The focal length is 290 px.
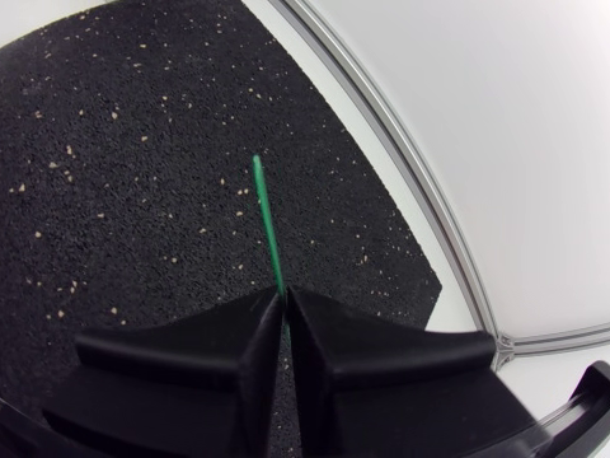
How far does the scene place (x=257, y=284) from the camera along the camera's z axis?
248mm

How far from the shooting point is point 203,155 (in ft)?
0.785

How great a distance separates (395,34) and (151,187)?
15.86 inches

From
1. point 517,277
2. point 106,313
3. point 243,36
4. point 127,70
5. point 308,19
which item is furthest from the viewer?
point 517,277

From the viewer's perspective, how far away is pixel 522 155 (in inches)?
13.94

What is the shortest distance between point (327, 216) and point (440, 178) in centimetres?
27.9

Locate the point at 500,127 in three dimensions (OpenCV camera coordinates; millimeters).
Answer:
(306, -151, 354)

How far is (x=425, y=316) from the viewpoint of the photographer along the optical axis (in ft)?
1.326

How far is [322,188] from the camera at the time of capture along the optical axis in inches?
12.61

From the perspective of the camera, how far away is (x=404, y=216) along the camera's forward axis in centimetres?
44.0

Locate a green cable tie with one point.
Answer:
(268, 227)

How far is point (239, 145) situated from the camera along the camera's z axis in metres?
0.265

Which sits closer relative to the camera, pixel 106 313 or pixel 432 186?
pixel 106 313

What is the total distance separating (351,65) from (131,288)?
0.414 m

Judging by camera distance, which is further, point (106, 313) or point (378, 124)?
point (378, 124)

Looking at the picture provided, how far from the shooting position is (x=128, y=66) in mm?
203

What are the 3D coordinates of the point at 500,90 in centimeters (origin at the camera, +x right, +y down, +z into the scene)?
(29.2, -19.7, 31.9)

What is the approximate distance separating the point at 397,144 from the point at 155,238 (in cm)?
38.2
